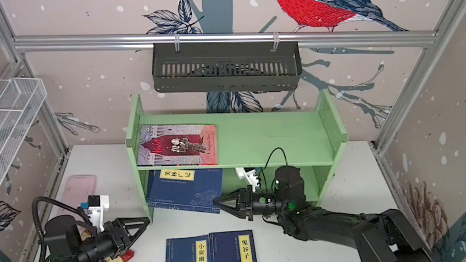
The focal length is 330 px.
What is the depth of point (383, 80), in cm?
107.3
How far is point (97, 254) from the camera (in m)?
0.697
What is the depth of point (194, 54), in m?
0.942
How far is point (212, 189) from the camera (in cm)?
87.8
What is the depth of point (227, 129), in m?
0.881
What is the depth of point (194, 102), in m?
1.137
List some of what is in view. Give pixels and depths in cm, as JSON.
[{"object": "pink Hamlet book", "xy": [159, 144], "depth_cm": 84.1}, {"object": "black hanging basket", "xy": [191, 69], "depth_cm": 107.2}]
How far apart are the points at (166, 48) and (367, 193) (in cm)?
78.4
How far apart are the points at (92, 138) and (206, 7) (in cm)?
62.1
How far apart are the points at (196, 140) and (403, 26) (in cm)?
66.4
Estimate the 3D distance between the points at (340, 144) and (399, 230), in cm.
27.2
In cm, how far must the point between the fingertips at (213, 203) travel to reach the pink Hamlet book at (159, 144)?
20.3
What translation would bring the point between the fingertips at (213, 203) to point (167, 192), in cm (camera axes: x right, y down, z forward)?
-12.2, -2.5, 1.9
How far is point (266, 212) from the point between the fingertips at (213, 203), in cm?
13.7
